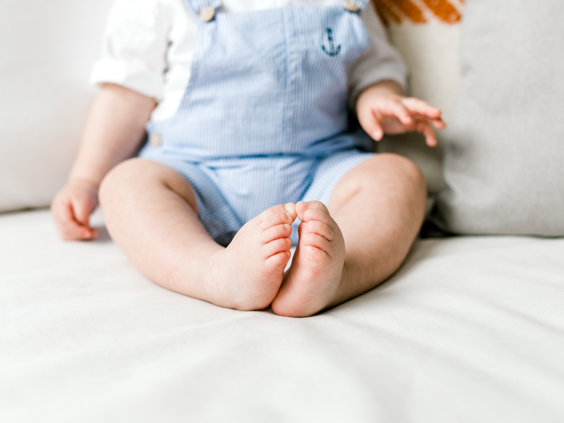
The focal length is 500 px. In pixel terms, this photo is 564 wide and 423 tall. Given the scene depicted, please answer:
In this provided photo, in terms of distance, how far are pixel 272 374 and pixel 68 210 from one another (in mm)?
505

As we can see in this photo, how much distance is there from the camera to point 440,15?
86cm

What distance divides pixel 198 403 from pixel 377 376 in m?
0.13

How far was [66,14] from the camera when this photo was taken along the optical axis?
827 mm

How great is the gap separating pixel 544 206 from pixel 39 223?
77cm

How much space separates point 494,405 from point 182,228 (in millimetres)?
372

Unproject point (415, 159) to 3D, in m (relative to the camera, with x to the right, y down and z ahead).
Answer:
(0.24, -0.09, 0.88)

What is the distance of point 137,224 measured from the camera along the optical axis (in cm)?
59

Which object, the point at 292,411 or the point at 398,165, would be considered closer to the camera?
the point at 292,411

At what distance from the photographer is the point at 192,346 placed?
0.40m

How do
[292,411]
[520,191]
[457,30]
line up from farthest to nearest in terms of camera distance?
[457,30]
[520,191]
[292,411]

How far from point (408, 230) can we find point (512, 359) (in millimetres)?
259

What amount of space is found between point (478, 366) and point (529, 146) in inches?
16.5

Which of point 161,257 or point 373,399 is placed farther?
point 161,257

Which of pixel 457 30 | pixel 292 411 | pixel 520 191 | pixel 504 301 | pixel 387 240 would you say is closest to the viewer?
pixel 292 411

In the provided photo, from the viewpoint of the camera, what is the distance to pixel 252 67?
74 cm

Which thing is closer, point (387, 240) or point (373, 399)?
point (373, 399)

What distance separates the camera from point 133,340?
0.41 metres

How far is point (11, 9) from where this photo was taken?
0.78m

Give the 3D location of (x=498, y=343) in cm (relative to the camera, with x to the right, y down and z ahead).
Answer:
(17, 11, 40)

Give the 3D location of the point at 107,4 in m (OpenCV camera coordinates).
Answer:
(-0.30, -0.36, 0.86)

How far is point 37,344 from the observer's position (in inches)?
16.1

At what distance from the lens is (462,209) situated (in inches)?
29.0
